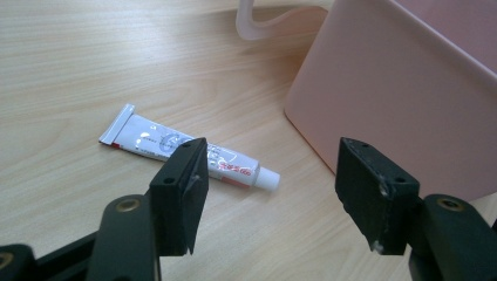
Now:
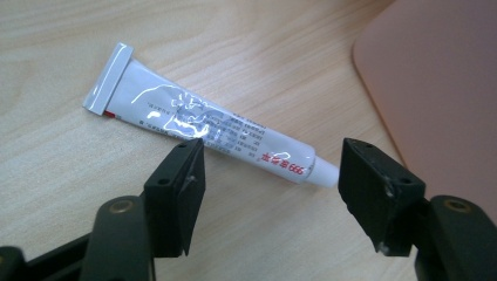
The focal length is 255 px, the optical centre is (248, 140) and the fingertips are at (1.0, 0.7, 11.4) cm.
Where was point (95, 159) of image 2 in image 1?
[101, 176]
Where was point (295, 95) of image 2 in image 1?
[246, 136]
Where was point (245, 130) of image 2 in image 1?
[208, 150]
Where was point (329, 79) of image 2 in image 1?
[270, 126]
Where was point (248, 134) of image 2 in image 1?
[210, 152]
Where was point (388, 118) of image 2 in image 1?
[317, 147]
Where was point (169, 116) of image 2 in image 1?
[156, 143]
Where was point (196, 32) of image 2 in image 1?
[176, 102]
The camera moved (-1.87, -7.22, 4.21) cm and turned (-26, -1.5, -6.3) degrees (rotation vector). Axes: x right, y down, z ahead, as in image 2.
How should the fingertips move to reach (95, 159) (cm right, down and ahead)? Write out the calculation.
Match in image 1: (101, 176)
Lens distortion: small
With the camera's turn undone = (101, 176) rotated by (26, 1.5, 6.3) degrees = (105, 41)
Shift in y = 41 − 159 = -118 px
Pixels from centre = 41 − 140 = -99 px
Depth = (focal length × move down − pixels from centre × move ahead) ÷ shift = (255 × (-7.22) − (-99) × 4.21) ÷ (-118) = (-1841.1 − (-416.79)) ÷ (-118) = -1424.31 ÷ (-118) = 12.1 cm
Right of the camera = (x − centre x) × depth ÷ focal length = (95 − 248) × 12.1 ÷ 255 = -7.3 cm
Down from the camera = (y − centre y) × depth ÷ focal length = (159 − 140) × 12.1 ÷ 255 = 0.9 cm
From the fingertips = (right, down, depth) − fingertips = (-7.3, 0.9, 12.1) − (1.0, 0.7, 11.4) = (-8.3, 0.2, 0.7) cm
Between the fingers? no
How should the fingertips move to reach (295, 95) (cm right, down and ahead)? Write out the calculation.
Match in image 1: (246, 136)
Lens distortion: small
With the camera's turn undone = (246, 136) rotated by (26, 1.5, 6.3) degrees = (260, 11)
Shift in y = 11 − 95 = -84 px
Pixels from centre = 11 − 140 = -129 px
Depth = (focal length × move down − pixels from centre × move ahead) ÷ shift = (255 × (-7.22) − (-129) × 4.21) ÷ (-84) = (-1841.1 − (-543.09)) ÷ (-84) = -1298.01 ÷ (-84) = 15.5 cm
Right of the camera = (x − centre x) × depth ÷ focal length = (295 − 248) × 15.5 ÷ 255 = 2.9 cm
Down from the camera = (y − centre y) × depth ÷ focal length = (95 − 140) × 15.5 ÷ 255 = -2.7 cm
From the fingertips = (right, down, depth) − fingertips = (2.9, -2.7, 15.5) − (1.0, 0.7, 11.4) = (1.9, -3.4, 4.1) cm
Between the fingers? no
